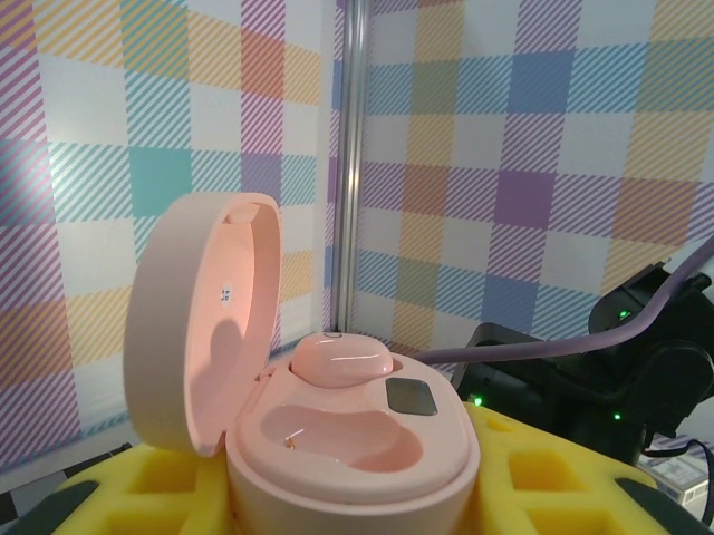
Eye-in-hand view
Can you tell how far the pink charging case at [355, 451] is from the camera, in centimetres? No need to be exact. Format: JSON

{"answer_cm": 6}

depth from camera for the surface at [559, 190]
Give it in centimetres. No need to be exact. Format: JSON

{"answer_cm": 67}

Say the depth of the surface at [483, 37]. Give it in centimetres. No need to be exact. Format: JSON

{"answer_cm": 70}

